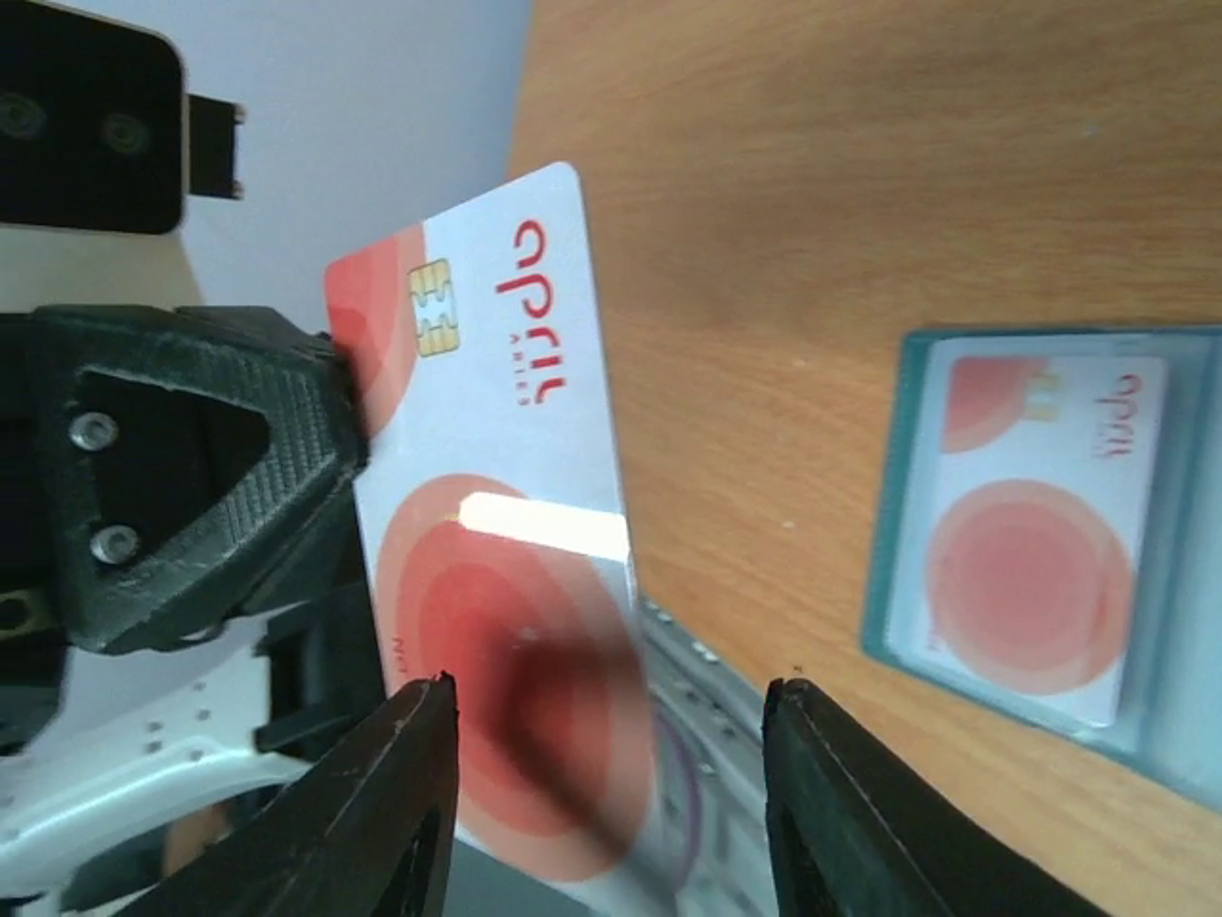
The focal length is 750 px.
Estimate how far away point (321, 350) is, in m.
0.113
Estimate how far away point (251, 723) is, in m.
0.341
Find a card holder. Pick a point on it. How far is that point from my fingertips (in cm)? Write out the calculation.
Where the fingertips would meet: at (610, 719), depth ~ 9.5 cm
Card holder: at (1135, 698), depth ~ 16.5 cm
Forward = object depth - fingertip depth = 16.5 - 9.5 = 7.0 cm
Right of the fingertips ~ 11.7 cm
Down from the fingertips ~ 2.1 cm
Total distance = sqrt(forward**2 + right**2 + down**2) = sqrt(7.0**2 + 11.7**2 + 2.1**2) = 13.8 cm
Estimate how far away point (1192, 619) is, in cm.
15.5
